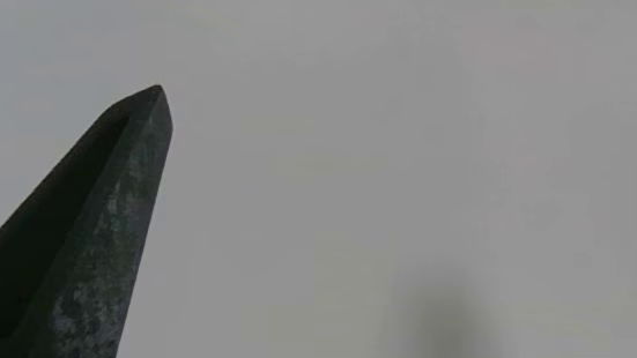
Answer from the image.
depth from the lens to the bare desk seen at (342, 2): 11.7 in
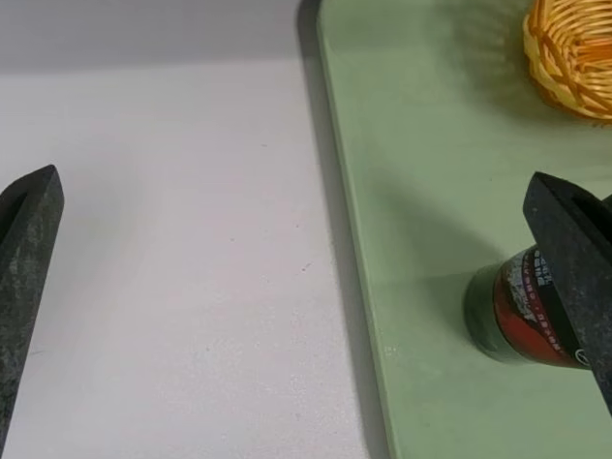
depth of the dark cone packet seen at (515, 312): 10.5 in
